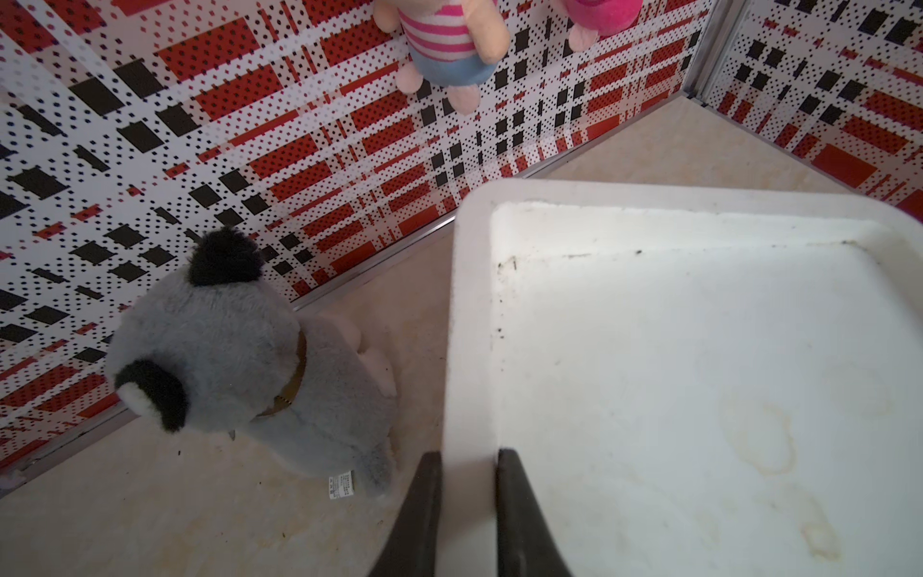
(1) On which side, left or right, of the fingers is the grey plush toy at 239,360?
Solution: left
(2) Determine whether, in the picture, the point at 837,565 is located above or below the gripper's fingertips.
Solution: below
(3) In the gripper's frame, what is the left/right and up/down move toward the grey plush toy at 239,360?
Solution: left 6.1 in / down 2.1 in
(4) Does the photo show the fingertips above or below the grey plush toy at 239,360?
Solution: below
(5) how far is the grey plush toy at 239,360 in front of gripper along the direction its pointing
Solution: ~4.4 in
